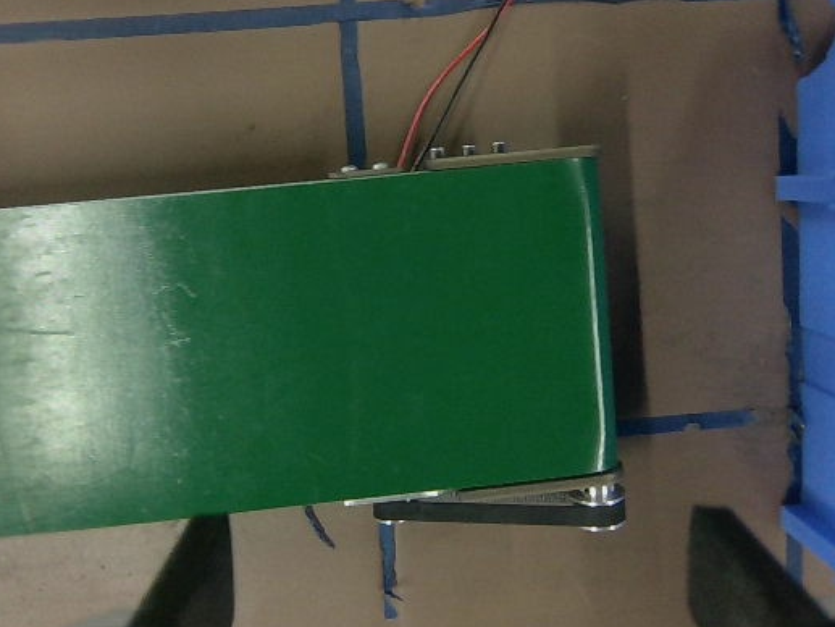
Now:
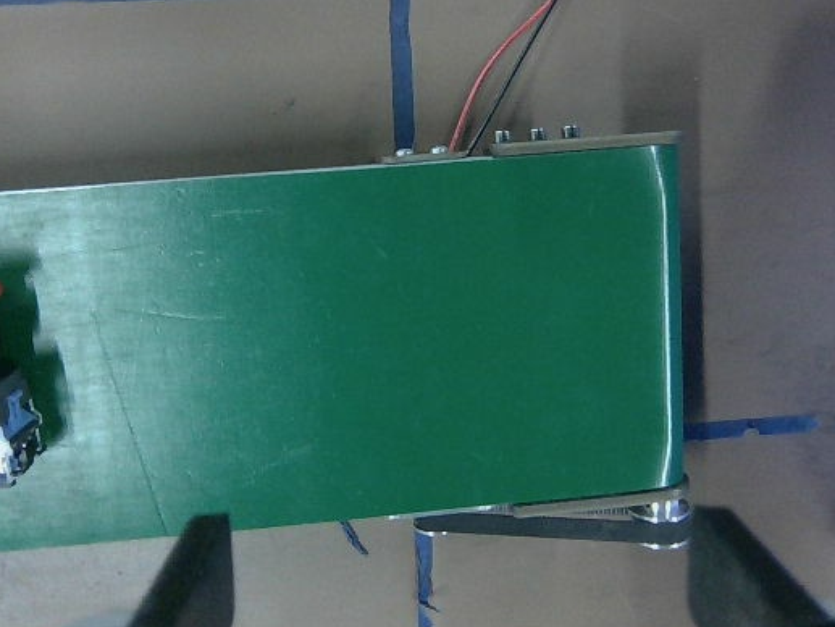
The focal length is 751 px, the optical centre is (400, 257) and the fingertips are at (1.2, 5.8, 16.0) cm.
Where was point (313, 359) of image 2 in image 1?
[272, 357]
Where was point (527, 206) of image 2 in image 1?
[462, 214]
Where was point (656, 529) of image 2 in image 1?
[594, 512]
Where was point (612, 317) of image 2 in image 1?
[544, 316]
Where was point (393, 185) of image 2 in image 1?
[340, 197]
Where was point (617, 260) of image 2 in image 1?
[547, 264]
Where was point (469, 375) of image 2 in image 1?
[415, 370]
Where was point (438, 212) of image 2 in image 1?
[381, 222]
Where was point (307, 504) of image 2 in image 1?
[268, 491]
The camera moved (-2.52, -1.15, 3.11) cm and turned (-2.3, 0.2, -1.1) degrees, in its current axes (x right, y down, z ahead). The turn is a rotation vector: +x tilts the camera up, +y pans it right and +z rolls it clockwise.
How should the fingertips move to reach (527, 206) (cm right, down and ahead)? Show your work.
In image 1: (462, 214)
Lens distortion: small
Without the rotation = (462, 214) rotated by (2.3, -0.2, 1.1) degrees = (461, 185)
Parallax in x = 461 − 527 = -66 px
Pixels from centre = 461 − 400 = 61 px
Depth = (focal length × move right − pixels from centre × move ahead) ÷ parallax = (751 × (-2.52) − 61 × 3.11) ÷ (-66) = (-1892.52 − 189.71) ÷ (-66) = -2082.23 ÷ (-66) = 31.5 cm
Right of the camera = (x − centre x) × depth ÷ focal length = (527 − 400) × 31.5 ÷ 751 = 5.3 cm
Down from the camera = (y − centre y) × depth ÷ focal length = (206 − 257) × 31.5 ÷ 751 = -2.1 cm
Offset = (right, down, depth) − fingertips = (5.3, -2.1, 31.5) − (1.2, 5.8, 16.0) = (4.1, -7.9, 15.5) cm
Between the fingers? no
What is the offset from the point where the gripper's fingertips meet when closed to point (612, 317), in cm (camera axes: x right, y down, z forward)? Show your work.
In image 1: (544, 316)
Lens distortion: small
Without the rotation = (544, 316) rotated by (2.3, -0.2, 1.1) degrees = (540, 288)
Parallax in x = 540 − 612 = -72 px
Pixels from centre = 540 − 400 = 140 px
Depth = (focal length × move right − pixels from centre × move ahead) ÷ parallax = (751 × (-2.52) − 140 × 3.11) ÷ (-72) = (-1892.52 − 435.4) ÷ (-72) = -2327.92 ÷ (-72) = 32.3 cm
Right of the camera = (x − centre x) × depth ÷ focal length = (612 − 400) × 32.3 ÷ 751 = 9.1 cm
Down from the camera = (y − centre y) × depth ÷ focal length = (317 − 257) × 32.3 ÷ 751 = 2.6 cm
Offset = (right, down, depth) − fingertips = (9.1, 2.6, 32.3) − (1.2, 5.8, 16.0) = (7.9, -3.2, 16.3) cm
Between the fingers? no
